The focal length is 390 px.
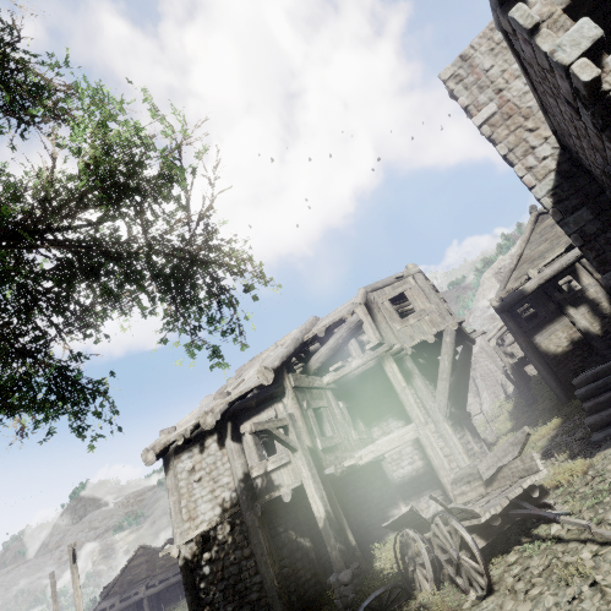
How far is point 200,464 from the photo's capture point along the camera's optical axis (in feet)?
40.4

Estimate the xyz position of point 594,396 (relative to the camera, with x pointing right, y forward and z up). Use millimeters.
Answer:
(7947, 10134, -2511)

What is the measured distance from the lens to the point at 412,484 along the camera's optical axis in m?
13.4

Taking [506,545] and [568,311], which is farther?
[568,311]

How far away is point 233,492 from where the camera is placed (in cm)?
1139

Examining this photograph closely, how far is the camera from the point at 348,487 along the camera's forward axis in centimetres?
1454

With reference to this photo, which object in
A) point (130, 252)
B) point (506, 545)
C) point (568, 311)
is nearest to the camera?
point (130, 252)

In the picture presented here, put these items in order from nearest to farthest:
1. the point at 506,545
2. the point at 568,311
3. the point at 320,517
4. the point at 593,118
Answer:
1. the point at 593,118
2. the point at 506,545
3. the point at 320,517
4. the point at 568,311

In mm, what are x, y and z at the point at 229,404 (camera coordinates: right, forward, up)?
(-2196, 11720, -2952)

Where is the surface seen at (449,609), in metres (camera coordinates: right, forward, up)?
(2.06, 5.36, -4.33)

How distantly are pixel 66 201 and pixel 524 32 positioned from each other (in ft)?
19.3

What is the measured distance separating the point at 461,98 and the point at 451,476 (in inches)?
441

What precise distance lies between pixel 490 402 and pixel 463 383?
22.8 metres

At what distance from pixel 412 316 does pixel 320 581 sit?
913 centimetres

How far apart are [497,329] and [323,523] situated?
2495 cm

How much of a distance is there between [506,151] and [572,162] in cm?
174

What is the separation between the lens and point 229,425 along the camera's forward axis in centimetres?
1195

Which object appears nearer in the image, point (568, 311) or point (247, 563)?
point (247, 563)

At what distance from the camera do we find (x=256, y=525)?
10635mm

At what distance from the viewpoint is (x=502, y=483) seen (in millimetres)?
6908

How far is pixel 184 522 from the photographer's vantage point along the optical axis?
39.3 ft

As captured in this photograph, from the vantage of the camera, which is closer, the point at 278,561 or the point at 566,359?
the point at 278,561

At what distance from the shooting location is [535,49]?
5138 mm
